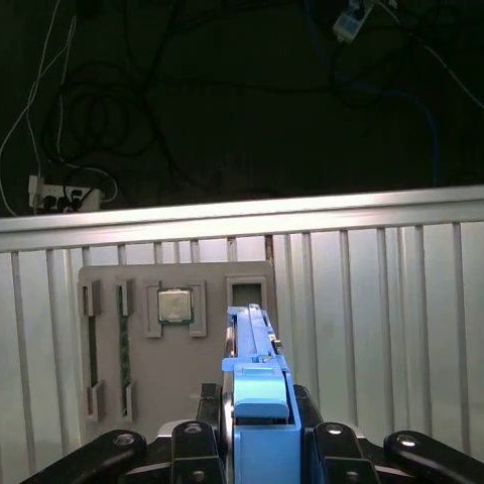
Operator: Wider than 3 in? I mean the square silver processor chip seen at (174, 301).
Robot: nope
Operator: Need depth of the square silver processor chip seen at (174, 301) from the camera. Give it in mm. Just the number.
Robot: 412
